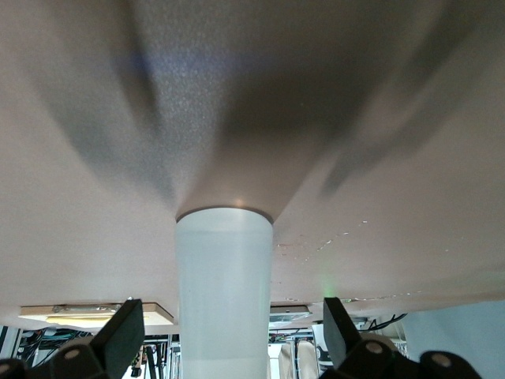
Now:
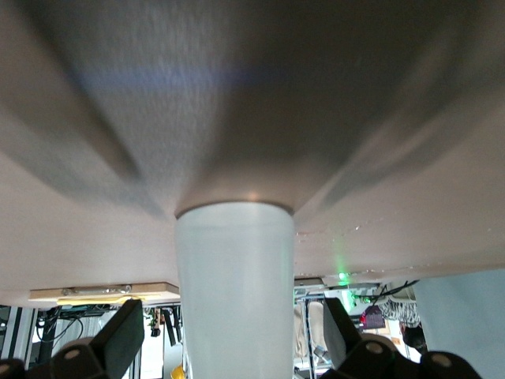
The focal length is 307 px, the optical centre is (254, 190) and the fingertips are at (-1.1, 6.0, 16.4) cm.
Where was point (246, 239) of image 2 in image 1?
[233, 246]
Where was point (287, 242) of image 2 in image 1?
[267, 251]
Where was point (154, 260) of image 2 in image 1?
[149, 271]
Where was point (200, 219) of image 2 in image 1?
[197, 223]
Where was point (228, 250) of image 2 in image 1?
[218, 257]
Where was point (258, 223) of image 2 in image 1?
[243, 229]
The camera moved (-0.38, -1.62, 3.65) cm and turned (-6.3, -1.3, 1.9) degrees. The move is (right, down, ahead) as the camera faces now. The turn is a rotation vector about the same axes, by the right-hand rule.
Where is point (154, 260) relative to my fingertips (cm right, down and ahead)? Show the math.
Same point in image 1: (149, 271)
Lens distortion: small
Corrected for the turn = (149, 271) rotated by (6.3, 1.3, -1.9) degrees = (161, 239)
Disparity in y = 239 − 260 = -21 px
Pixels from centre = 239 − 190 = 49 px
Depth = (focal length × move down − pixels from centre × move ahead) / disparity = (307 × (-1.62) − 49 × 3.65) / (-21) = (-497.34 − 178.85) / (-21) = -676.19 / (-21) = 32.2 cm
Right of the camera = (x − centre x) × depth / focal length = (154 − 254) × 32.2 / 307 = -10.5 cm
Down from the camera = (y − centre y) × depth / focal length = (260 − 190) × 32.2 / 307 = 7.3 cm
From the fingertips = (right, down, depth) − fingertips = (-10.5, 7.3, 32.2) − (-1.1, 6.0, 16.4) = (-9.4, 1.3, 15.8) cm
If I closed now, would that point be between the fingertips? no
